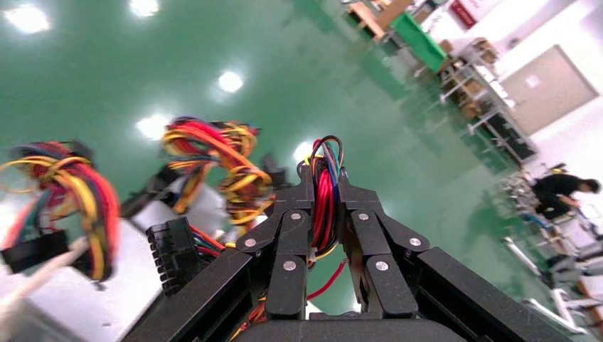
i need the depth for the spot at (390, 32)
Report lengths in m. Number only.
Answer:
4.9
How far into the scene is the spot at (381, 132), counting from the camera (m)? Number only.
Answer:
3.4
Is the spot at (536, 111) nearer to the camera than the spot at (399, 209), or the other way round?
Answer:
spot at (399, 209)
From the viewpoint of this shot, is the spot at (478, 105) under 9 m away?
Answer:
yes
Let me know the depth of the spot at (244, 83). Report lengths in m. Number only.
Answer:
2.2
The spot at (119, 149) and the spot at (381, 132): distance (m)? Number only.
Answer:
2.6
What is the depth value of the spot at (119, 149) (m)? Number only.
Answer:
1.4
